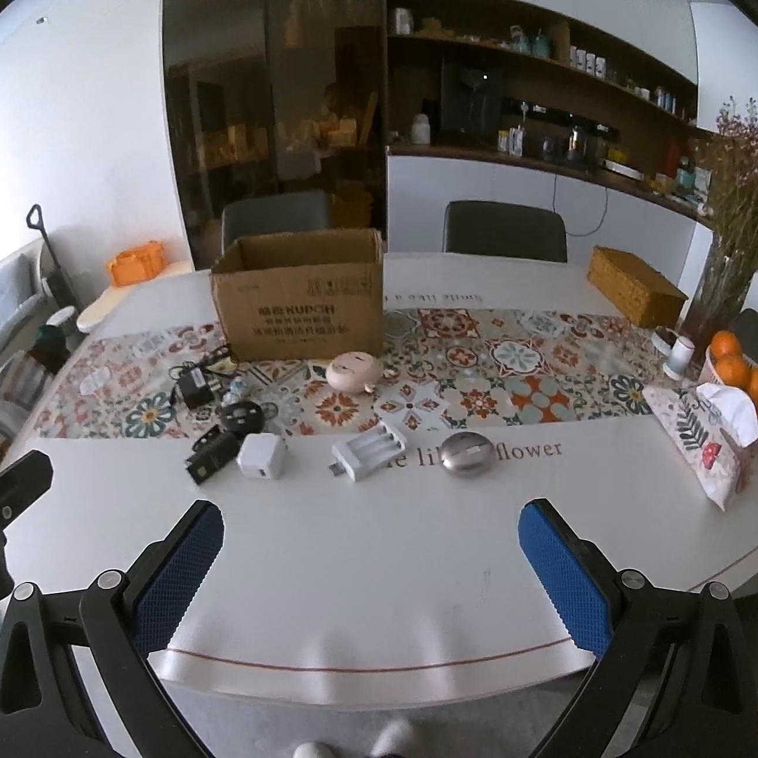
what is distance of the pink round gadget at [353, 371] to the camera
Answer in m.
Roughly 0.449 metres
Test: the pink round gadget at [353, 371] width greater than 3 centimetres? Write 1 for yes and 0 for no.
1
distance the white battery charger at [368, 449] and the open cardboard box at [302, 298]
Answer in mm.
Roughly 213 millimetres
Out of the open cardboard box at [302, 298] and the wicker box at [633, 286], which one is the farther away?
The wicker box
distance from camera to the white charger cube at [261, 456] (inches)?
Roughly 14.4 inches
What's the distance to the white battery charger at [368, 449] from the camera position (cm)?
Roughly 39.7 centimetres
